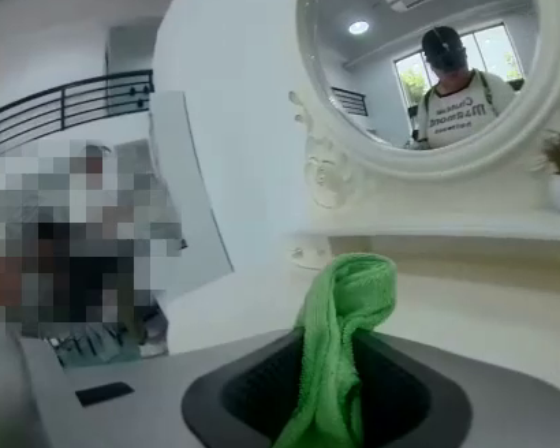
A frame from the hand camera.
For this image, is the camera closer to the cloth @ (x=333, y=379) or not, when compared with pixel (x=295, y=260)? (Y/N)
Y

For this image, is the camera closer to pixel (x=495, y=183) or not, when compared with pixel (x=342, y=265)? (Y/N)
N

For this image, is the camera closer to pixel (x=305, y=262) or not, when compared with pixel (x=202, y=230)? (Y/N)
Y

Find out if pixel (x=362, y=213) is farther than 1 m from the camera
(Y/N)
N

Pixel (x=312, y=227) is how far from the camera?
0.362 m

Based on this photo, what's the distance between the cloth @ (x=333, y=379) and pixel (x=342, y=265)?
0.058 m

